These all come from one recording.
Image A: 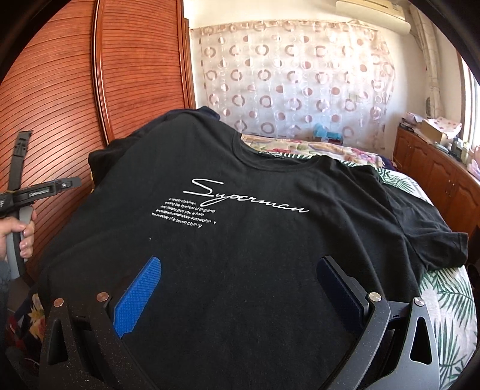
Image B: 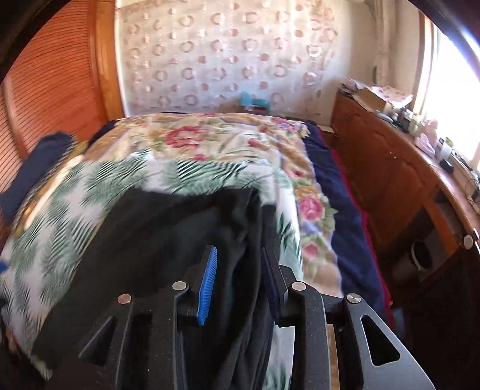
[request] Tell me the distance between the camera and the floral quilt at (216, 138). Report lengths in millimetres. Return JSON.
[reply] {"estimate_mm": 939}
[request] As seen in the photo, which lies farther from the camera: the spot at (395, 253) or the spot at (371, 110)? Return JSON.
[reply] {"estimate": "spot at (371, 110)"}
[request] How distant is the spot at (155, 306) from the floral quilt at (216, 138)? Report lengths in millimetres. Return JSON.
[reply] {"estimate_mm": 966}
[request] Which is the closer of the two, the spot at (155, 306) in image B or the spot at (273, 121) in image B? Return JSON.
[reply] {"estimate": "spot at (155, 306) in image B"}
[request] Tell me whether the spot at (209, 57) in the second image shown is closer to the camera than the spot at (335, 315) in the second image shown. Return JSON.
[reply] {"estimate": false}
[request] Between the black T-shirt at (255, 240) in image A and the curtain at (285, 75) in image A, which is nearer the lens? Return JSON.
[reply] {"estimate": "black T-shirt"}
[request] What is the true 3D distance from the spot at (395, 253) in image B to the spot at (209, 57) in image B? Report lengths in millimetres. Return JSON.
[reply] {"estimate_mm": 2251}
